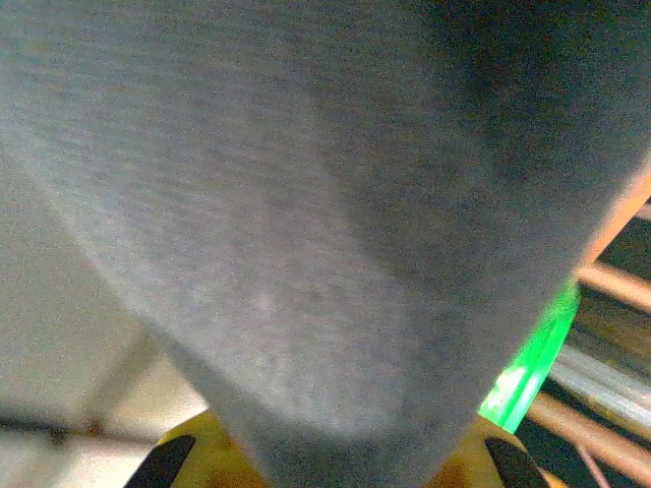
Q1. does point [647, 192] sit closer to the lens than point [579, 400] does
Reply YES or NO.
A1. YES

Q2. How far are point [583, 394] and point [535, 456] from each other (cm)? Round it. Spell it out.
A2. Thirteen centimetres

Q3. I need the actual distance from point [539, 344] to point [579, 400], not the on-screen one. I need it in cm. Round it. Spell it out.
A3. Forty-three centimetres

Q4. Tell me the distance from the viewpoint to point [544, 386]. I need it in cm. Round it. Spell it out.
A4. Sixty-six centimetres

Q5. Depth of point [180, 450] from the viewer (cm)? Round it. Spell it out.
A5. Six centimetres

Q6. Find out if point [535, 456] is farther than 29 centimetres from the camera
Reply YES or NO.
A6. YES

